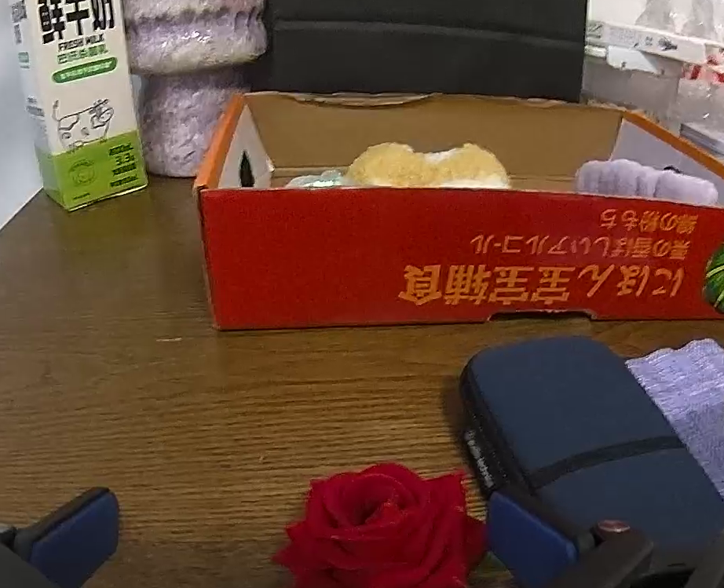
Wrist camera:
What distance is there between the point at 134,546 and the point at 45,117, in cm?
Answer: The 3D distance between the point at 134,546 and the point at 45,117 comes to 34.2 cm.
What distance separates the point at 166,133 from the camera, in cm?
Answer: From where the picture was taken, the point at 166,133 is about 45.9 cm away.
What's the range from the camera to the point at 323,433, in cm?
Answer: The point at 323,433 appears at a camera distance of 22.0 cm.
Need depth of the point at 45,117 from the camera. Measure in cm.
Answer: Relative to the camera, the point at 45,117 sits at a depth of 37.7 cm.
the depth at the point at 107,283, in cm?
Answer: The distance between the lens and the point at 107,283 is 31.9 cm.
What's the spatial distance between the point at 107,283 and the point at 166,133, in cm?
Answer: The point at 107,283 and the point at 166,133 sit about 19.0 cm from each other.
